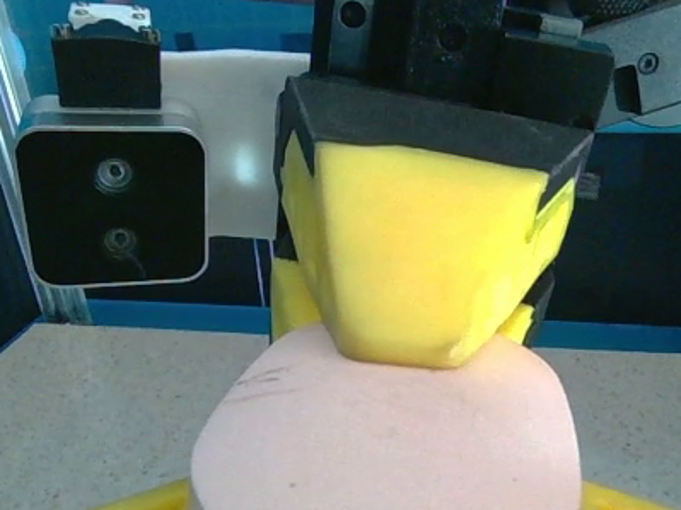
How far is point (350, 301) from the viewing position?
0.270 ft

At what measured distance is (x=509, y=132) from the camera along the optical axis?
11.1 cm

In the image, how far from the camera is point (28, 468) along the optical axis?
55.0 cm

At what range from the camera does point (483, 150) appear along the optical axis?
0.329 ft

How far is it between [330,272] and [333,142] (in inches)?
0.87

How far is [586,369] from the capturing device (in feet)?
1.972

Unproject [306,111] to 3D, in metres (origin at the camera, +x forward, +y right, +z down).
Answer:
(0.108, -0.005, -0.023)

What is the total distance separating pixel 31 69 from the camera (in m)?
0.715

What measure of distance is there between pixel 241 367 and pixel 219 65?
518 mm

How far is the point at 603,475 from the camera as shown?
481 millimetres

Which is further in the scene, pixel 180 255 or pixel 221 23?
pixel 221 23

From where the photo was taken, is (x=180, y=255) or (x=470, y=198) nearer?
(x=470, y=198)

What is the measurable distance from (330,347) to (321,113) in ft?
0.140

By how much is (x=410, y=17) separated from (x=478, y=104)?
0.023 m

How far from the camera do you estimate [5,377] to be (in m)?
0.674

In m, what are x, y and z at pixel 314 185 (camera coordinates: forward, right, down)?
(0.096, -0.004, -0.010)

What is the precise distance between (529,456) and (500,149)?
0.170 feet

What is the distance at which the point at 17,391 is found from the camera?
2.135ft

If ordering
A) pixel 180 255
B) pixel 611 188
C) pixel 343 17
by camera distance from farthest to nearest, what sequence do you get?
pixel 611 188
pixel 180 255
pixel 343 17

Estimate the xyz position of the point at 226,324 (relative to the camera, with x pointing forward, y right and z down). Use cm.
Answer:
(78.0, -13.2, 8.1)

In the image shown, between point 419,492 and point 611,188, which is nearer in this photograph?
point 419,492

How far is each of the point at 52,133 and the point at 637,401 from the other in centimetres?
53.7

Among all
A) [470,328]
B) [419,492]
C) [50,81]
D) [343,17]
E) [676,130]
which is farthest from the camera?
[50,81]
